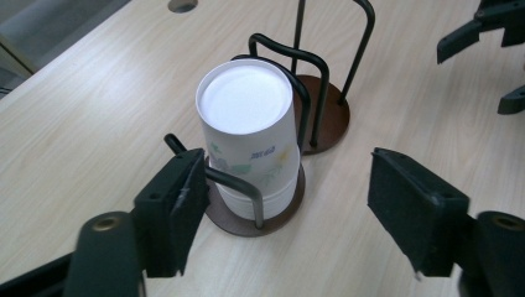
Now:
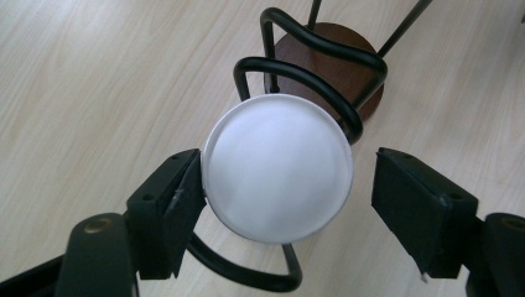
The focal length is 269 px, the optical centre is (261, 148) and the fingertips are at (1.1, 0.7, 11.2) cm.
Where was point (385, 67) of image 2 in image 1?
[327, 68]
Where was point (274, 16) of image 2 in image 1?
[257, 37]
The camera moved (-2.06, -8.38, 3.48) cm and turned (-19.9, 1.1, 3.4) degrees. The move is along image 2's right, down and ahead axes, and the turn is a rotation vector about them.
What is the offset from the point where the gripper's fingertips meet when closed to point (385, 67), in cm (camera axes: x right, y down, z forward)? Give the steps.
In image 1: (327, 68)
Lens distortion: small
Corrected for the turn = (327, 68) rotated by (19.9, -1.1, -3.4) degrees = (325, -55)
Shift in y = -55 - 67 = -122 px
Pixels from centre = -55 - 148 = -203 px
Depth = (focal length * move down - pixels from centre * move ahead) / shift = (269 * (-8.38) - (-203) * 3.48) / (-122) = (-2254.22 - (-706.44)) / (-122) = -1547.78 / (-122) = 12.7 cm
Right of the camera = (x - centre x) * depth / focal length = (385 - 261) * 12.7 / 269 = 5.9 cm
Down from the camera = (y - centre y) * depth / focal length = (67 - 148) * 12.7 / 269 = -3.8 cm
Offset = (right, down, depth) - fingertips = (5.9, -3.8, 12.7) - (1.1, 0.7, 11.2) = (4.8, -4.5, 1.5) cm
Between the fingers? no
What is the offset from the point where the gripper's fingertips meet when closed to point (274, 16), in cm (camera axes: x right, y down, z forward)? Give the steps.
In image 1: (257, 37)
Lens distortion: small
Corrected for the turn = (257, 37) rotated by (19.9, -1.1, -3.4) degrees = (239, -96)
Shift in y = -96 - 16 = -112 px
Pixels from centre = -96 - 148 = -244 px
Depth = (focal length * move down - pixels from centre * move ahead) / shift = (269 * (-8.38) - (-244) * 3.48) / (-112) = (-2254.22 - (-849.12)) / (-112) = -1405.1 / (-112) = 12.5 cm
Right of the camera = (x - centre x) * depth / focal length = (274 - 261) * 12.5 / 269 = 0.6 cm
Down from the camera = (y - centre y) * depth / focal length = (16 - 148) * 12.5 / 269 = -6.1 cm
Offset = (right, down, depth) - fingertips = (0.6, -6.1, 12.5) - (1.1, 0.7, 11.2) = (-0.5, -6.8, 1.3) cm
Between the fingers? no
